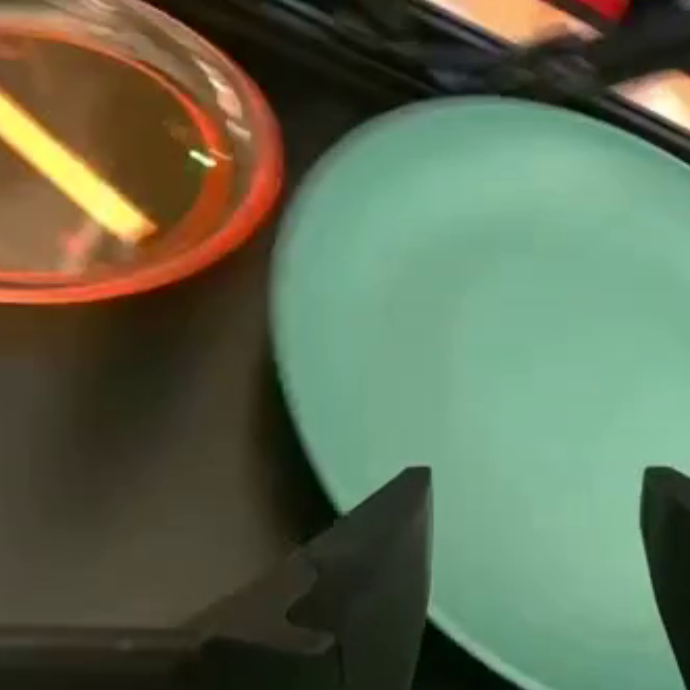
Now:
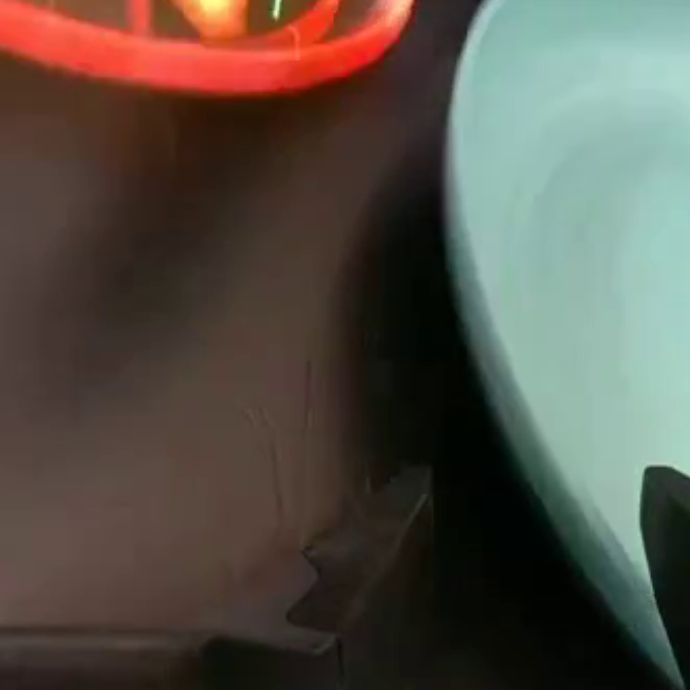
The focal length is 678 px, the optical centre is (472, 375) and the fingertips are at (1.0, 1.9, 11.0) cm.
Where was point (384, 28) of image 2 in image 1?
[249, 208]
